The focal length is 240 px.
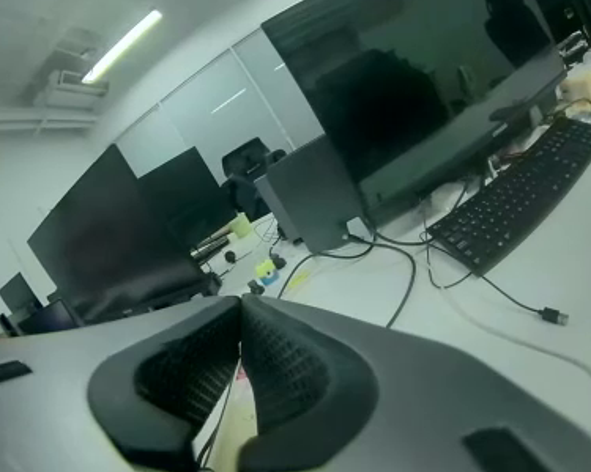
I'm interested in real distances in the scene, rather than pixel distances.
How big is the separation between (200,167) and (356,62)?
2.707 feet

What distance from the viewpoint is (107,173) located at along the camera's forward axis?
394 mm

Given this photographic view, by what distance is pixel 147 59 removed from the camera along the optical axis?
7.738 ft

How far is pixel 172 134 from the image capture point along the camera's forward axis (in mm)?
2834

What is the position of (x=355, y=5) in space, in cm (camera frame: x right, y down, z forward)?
(12.3, -36.5, 28.6)

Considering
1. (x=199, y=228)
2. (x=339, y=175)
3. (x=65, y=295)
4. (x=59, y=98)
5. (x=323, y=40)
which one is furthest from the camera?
(x=59, y=98)

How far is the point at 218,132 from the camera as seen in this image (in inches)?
112.09

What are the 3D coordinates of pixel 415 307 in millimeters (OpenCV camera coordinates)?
(176, 108, 355)

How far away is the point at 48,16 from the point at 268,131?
3.114 metres

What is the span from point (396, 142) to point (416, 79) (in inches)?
4.56

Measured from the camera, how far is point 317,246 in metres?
0.607

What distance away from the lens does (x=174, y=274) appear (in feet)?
1.647

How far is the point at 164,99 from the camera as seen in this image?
8.622 feet

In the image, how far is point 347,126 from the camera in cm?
36.6

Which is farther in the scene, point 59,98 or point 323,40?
point 59,98

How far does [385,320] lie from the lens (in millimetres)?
367

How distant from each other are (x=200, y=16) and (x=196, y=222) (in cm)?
321.0

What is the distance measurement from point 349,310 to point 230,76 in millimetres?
3177

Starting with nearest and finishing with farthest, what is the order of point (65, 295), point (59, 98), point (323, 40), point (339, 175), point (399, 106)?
point (323, 40)
point (399, 106)
point (339, 175)
point (65, 295)
point (59, 98)

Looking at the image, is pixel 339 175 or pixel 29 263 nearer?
pixel 339 175

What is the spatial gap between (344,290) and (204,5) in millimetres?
3776

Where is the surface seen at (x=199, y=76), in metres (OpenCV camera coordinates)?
(-1.224, -2.117, 2.533)

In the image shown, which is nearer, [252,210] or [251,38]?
[252,210]
